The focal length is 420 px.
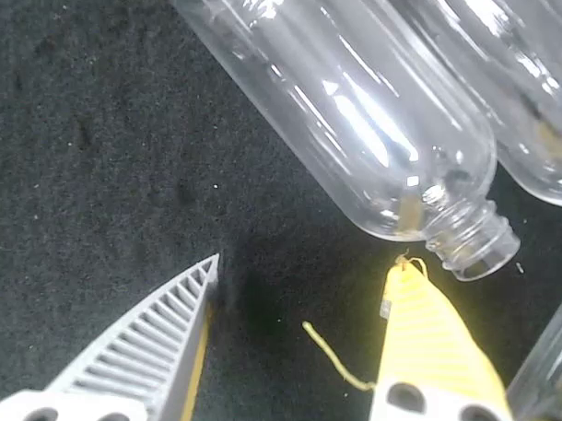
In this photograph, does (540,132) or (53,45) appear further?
(53,45)

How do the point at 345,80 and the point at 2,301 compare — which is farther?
the point at 2,301

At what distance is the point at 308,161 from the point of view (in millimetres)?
135

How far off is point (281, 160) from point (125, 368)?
79mm

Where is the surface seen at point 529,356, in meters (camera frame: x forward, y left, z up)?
(0.131, -0.076, -0.045)

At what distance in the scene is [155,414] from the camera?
7.3cm

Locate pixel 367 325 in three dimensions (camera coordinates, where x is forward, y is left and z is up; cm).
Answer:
(13.3, -2.7, -3.6)

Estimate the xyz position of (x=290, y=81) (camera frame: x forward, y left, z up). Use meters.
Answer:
(0.122, -0.003, 0.038)

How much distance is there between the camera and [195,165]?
0.456ft

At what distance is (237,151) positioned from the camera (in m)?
0.14

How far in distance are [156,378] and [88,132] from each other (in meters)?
0.09

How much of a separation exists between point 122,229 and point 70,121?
0.138ft

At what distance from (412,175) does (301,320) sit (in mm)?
57

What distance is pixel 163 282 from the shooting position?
0.449 ft

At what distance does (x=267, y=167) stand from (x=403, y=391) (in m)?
0.08

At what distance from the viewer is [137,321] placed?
0.315 feet

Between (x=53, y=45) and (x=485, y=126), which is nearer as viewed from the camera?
(x=485, y=126)

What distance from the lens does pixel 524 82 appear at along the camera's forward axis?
119mm

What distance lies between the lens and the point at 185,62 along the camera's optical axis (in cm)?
14.1

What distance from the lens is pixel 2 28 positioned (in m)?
0.15
